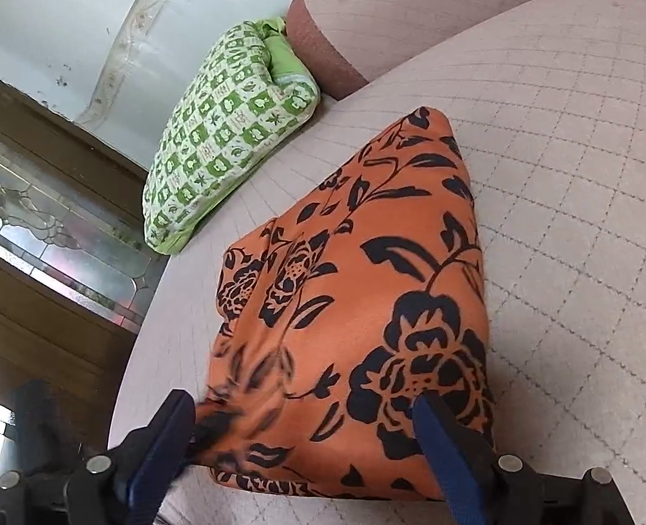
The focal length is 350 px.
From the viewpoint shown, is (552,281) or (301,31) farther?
(301,31)

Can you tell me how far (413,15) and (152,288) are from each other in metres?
1.176

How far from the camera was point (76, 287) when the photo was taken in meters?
0.970

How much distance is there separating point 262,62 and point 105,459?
0.673 m

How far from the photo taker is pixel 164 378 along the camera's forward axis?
0.458 meters

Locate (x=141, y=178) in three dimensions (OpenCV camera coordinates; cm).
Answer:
(-70.7, -34.4, 121.8)

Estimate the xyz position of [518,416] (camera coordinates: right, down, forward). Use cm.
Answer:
(9.9, 7.3, 14.1)

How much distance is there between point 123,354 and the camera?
41.04 inches

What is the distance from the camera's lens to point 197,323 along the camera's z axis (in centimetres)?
47.4

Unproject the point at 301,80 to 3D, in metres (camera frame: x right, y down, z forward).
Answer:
(-0.034, -0.333, 0.574)

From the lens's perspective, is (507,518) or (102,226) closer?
(507,518)

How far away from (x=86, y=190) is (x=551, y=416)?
4.528 feet

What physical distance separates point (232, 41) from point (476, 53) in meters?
0.487

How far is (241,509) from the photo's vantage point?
0.227 meters

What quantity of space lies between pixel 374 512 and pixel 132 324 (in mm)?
1179

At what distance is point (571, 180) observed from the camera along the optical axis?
0.626 feet

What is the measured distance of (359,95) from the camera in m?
0.570

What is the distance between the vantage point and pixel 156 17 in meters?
0.749

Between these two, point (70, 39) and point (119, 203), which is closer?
point (70, 39)

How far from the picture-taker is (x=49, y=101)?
90.7 centimetres

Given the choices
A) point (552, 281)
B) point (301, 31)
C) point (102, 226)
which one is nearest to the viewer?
point (552, 281)

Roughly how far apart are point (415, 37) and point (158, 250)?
0.680 metres

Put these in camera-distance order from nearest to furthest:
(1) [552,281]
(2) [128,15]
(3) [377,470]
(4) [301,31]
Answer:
(3) [377,470], (1) [552,281], (4) [301,31], (2) [128,15]
